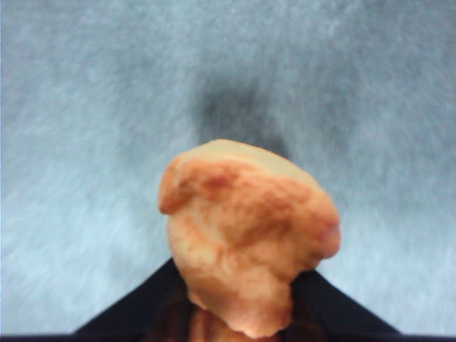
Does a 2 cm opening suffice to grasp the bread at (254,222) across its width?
no
